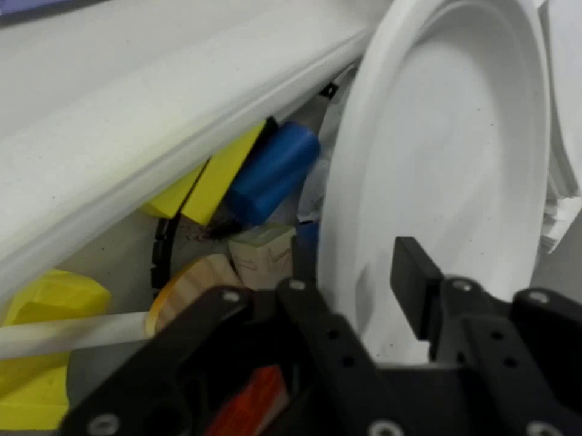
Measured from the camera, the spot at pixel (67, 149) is 0.206m away.
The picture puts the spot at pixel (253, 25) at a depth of 0.266m.
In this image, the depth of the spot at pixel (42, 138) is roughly 0.198m.
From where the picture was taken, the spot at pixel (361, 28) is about 0.329m away.
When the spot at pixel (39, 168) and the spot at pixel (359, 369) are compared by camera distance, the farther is the spot at pixel (39, 168).
